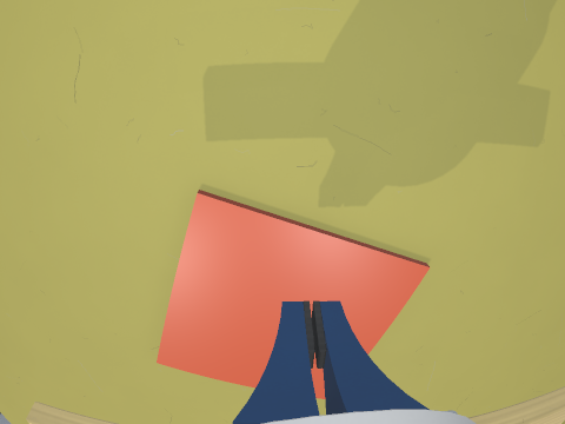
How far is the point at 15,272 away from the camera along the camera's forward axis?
13.3cm

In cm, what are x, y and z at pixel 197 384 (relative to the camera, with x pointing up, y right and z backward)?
(-9.9, -4.9, -16.9)

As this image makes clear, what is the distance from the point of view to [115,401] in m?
0.18

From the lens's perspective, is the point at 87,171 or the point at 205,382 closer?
the point at 87,171

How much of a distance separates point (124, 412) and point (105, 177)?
0.579 ft

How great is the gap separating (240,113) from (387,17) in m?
0.06

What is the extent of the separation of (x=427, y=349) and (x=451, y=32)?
0.16 meters

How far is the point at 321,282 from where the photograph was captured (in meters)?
0.14

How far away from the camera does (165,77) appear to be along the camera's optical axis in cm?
10.1

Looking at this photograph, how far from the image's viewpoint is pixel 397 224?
0.423 ft

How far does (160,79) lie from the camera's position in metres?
0.10

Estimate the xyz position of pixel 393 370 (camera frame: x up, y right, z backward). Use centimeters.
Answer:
(-9.2, 6.5, -17.1)

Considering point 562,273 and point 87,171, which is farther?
point 562,273

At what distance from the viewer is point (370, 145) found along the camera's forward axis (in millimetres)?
115

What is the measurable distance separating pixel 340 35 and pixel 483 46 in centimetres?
5.7

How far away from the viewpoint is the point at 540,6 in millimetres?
89

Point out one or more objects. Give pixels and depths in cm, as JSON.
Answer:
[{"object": "tile", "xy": [266, 271], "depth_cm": 13.1}]
